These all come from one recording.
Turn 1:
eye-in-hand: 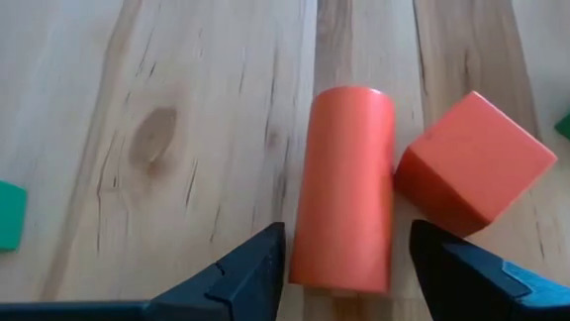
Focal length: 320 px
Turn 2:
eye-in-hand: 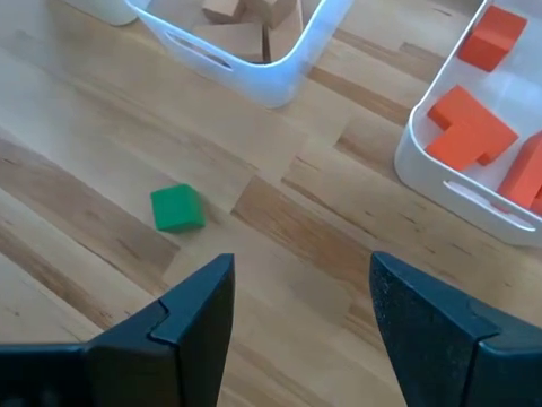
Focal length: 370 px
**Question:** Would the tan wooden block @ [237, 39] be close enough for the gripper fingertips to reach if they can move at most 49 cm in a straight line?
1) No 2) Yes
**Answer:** 2

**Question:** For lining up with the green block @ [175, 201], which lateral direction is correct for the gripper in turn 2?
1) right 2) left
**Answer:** 2

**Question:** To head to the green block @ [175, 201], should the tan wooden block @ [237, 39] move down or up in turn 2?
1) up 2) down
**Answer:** 2

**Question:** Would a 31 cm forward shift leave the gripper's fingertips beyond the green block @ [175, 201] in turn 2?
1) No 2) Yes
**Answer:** 2

